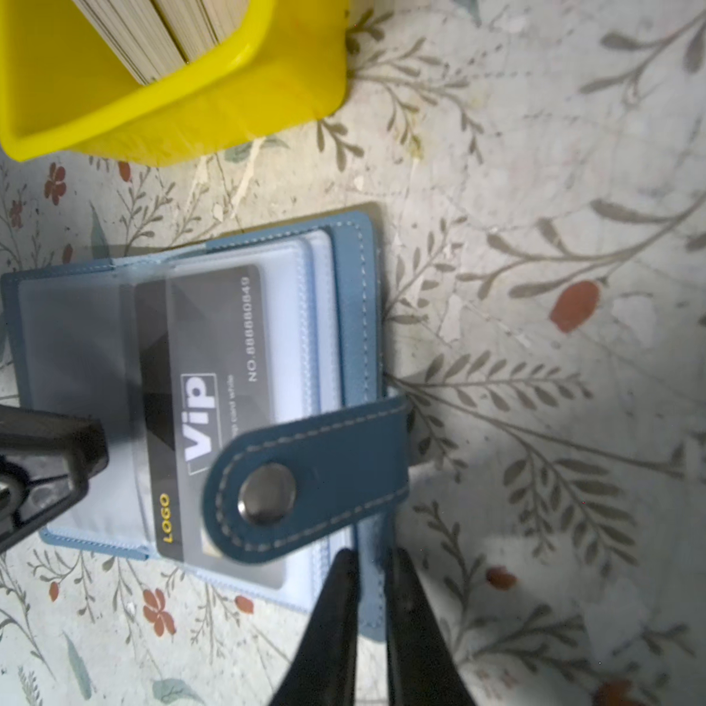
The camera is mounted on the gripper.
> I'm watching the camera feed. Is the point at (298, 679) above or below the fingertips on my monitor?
Below
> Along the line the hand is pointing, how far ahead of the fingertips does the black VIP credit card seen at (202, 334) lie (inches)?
~1.4 in
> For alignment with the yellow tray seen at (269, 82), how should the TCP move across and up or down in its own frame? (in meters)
Left by 0.023 m, up by 0.097 m
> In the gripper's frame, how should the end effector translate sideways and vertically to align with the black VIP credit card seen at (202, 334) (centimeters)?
Left by 4.8 cm, up by 4.2 cm
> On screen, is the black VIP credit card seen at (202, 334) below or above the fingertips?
Above
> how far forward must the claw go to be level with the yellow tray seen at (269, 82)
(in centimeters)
~3.3 cm
